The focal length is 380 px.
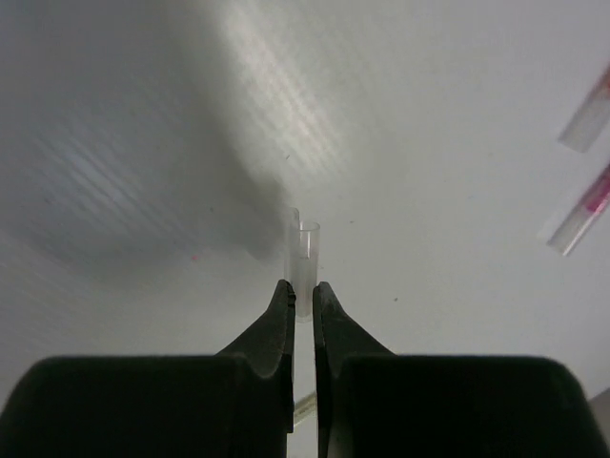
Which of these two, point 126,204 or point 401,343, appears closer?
point 126,204

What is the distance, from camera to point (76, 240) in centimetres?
14.4

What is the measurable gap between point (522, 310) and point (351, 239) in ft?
0.53

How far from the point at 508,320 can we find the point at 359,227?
0.15m

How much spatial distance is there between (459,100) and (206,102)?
10.7 cm

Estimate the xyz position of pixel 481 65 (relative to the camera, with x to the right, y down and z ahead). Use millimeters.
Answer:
(73, -70, 157)

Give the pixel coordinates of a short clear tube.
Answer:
[307, 253]

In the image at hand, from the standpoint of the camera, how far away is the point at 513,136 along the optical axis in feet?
0.59

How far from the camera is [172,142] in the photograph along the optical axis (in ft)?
0.45

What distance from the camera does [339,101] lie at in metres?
0.15

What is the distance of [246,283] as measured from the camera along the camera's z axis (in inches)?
7.02

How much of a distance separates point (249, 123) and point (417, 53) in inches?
2.83

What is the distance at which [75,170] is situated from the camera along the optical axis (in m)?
0.13

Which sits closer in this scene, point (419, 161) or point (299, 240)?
point (299, 240)

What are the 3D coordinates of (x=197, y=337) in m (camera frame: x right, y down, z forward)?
(-0.056, 0.053, 0.186)

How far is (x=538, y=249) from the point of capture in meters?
0.23

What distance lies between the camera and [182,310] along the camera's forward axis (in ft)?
0.57
